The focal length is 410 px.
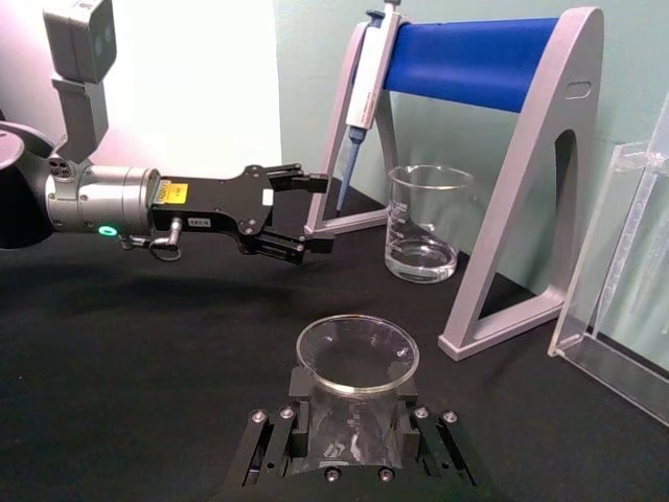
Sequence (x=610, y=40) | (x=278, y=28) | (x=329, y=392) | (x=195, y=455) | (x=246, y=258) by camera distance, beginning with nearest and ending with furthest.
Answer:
(x=329, y=392) → (x=195, y=455) → (x=610, y=40) → (x=246, y=258) → (x=278, y=28)

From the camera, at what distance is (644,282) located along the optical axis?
35.2 centimetres

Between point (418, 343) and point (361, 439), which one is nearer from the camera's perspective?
point (361, 439)

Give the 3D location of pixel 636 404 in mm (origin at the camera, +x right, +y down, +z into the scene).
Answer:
(234, 118, 314)

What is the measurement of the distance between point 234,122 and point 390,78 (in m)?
0.66

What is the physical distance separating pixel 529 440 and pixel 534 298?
174mm

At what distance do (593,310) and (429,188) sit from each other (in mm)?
185

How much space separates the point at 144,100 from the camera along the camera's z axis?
927mm

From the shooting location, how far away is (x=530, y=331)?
396 millimetres

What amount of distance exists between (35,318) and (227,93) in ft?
2.40

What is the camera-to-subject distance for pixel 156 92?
36.51 inches

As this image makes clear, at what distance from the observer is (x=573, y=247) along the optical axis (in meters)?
0.38

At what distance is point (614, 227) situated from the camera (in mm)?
317

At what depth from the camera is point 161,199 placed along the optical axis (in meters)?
0.33

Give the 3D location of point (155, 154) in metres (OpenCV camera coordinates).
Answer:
(-0.426, -0.234, 0.989)

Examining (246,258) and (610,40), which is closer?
(610,40)

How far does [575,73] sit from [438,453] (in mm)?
282

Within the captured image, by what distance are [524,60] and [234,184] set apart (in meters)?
0.25

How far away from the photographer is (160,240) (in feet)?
1.04

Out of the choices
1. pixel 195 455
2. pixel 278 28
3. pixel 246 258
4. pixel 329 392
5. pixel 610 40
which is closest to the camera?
pixel 329 392

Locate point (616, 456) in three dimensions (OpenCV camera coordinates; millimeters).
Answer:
(192, 139, 276)

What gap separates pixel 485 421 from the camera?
30.1cm

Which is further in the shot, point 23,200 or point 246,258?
point 246,258
